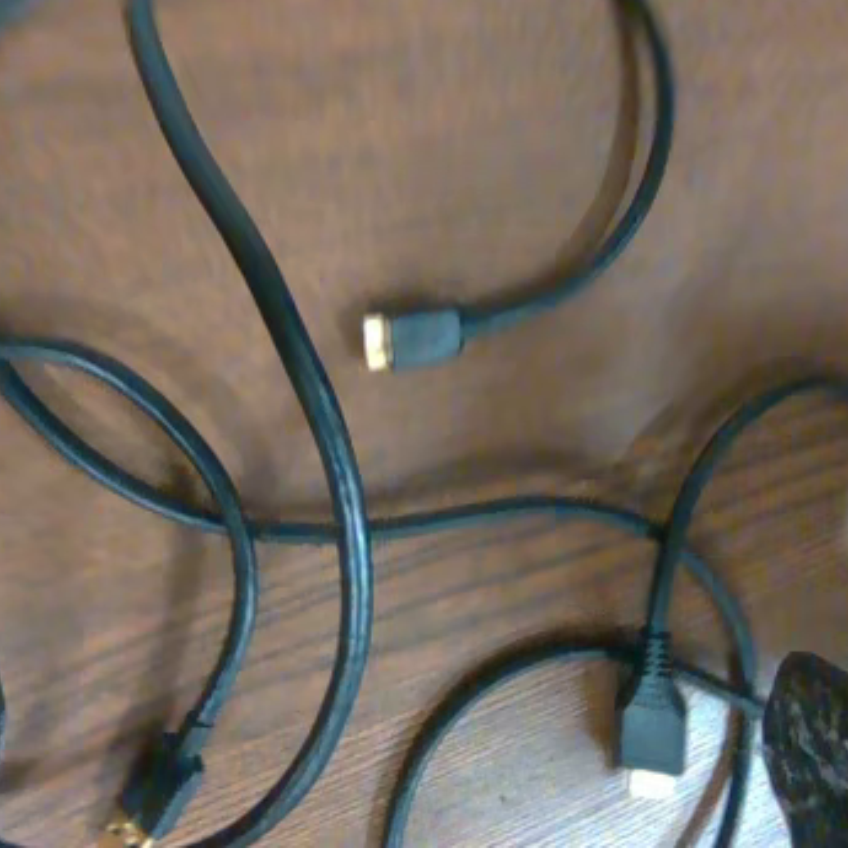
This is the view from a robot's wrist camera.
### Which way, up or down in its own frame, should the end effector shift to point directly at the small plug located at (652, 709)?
down

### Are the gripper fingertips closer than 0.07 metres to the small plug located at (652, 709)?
nope

